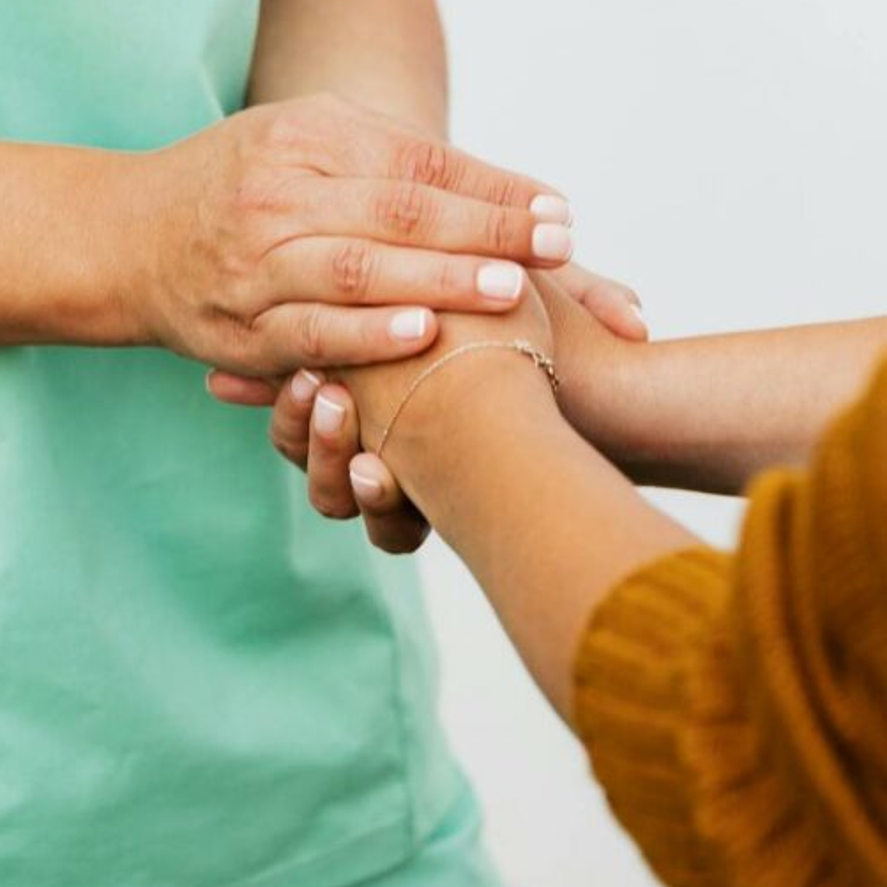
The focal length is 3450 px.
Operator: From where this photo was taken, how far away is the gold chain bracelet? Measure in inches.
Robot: around 40.5 inches
